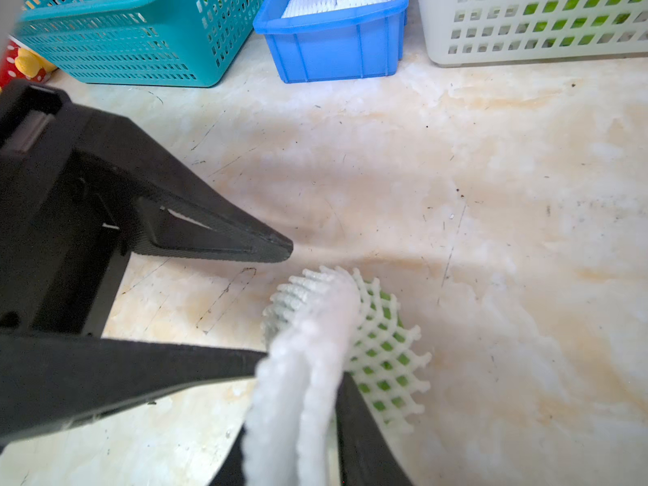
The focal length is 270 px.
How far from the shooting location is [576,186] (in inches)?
7.42

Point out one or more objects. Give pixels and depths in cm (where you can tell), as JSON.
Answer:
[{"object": "custard apple", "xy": [383, 385]}, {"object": "table", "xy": [499, 210], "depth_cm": 19.1}, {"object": "foam net", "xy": [309, 327]}]

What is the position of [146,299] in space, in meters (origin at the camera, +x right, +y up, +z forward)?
(-0.147, -0.044, 0.213)

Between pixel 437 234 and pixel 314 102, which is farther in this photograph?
pixel 314 102

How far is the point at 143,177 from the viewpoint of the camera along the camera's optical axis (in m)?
0.089

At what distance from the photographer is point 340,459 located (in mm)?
71

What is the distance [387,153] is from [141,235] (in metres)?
0.186

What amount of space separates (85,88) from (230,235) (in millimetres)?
480

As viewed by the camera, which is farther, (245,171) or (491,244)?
(245,171)

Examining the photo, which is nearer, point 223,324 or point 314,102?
point 223,324

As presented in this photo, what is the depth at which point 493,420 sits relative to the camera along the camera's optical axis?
0.146m

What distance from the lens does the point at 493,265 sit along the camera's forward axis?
6.98 inches

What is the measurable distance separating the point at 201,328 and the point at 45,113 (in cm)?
14.9

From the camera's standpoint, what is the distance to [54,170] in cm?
7.4

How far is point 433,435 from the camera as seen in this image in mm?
148

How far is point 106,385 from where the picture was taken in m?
0.063

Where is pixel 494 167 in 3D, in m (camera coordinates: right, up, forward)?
(0.121, 0.050, 0.205)

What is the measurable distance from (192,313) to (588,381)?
9.36 inches
